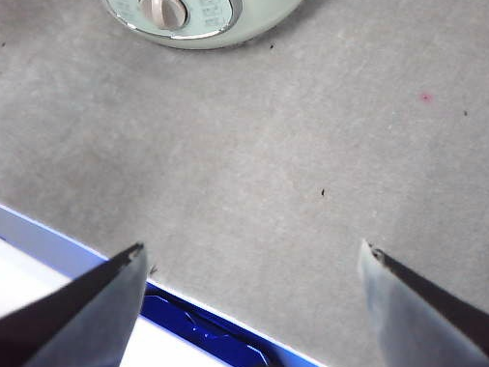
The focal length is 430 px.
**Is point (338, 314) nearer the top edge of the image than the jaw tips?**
No.

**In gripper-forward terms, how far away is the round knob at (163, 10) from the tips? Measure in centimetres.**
26.7 cm.

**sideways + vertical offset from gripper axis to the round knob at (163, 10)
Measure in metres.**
Move the gripper 0.079 m to the left and 0.066 m up.

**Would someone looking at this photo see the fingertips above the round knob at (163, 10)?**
No.

